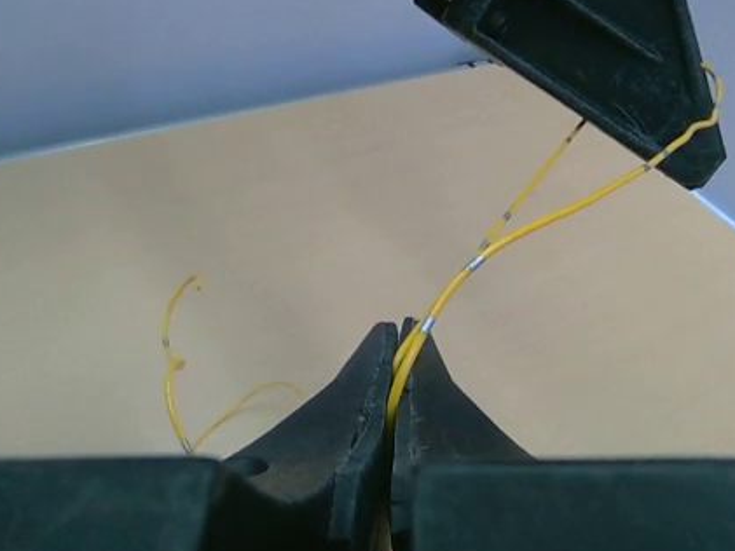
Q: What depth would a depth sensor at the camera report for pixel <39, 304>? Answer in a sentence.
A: Its depth is about 50cm.
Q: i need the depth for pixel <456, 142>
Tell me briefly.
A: Around 67cm.
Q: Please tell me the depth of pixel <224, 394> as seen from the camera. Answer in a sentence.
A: That's 46cm.
